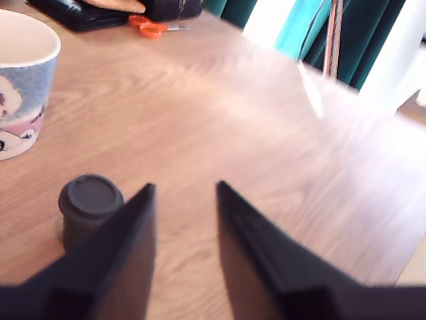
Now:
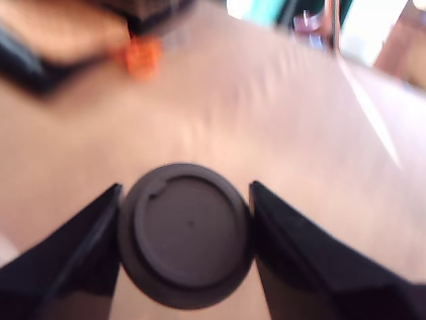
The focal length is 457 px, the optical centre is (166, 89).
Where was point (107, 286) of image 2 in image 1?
on the gripper
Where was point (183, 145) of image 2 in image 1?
[166, 73]
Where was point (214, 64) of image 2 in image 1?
[203, 43]
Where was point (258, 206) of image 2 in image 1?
on the gripper
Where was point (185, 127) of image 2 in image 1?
[171, 65]
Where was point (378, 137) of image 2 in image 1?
[311, 104]
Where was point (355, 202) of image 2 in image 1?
[277, 124]
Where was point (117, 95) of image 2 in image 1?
[128, 41]
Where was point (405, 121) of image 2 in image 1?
[335, 102]
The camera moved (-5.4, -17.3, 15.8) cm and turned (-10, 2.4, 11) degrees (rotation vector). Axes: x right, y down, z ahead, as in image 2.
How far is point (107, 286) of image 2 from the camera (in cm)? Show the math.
Same point in image 1: it moves with the camera, so can't triangulate
Depth by eye ≈ 11.1 cm
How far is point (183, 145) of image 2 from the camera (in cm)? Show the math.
Same point in image 1: (166, 73)
Lens distortion: small
Without the rotation = (166, 73) rotated by (10, -2.4, -11) degrees = (136, -6)
Shift in y = -6 − 145 = -151 px
Pixels from centre = -6 − 89 = -95 px
Depth = (focal length × move down − pixels from centre × move ahead) / shift = (457 × (-17.3) − (-95) × 15.8) / (-151) = (-7906.1 − (-1501)) / (-151) = -6405.1 / (-151) = 42.4 cm
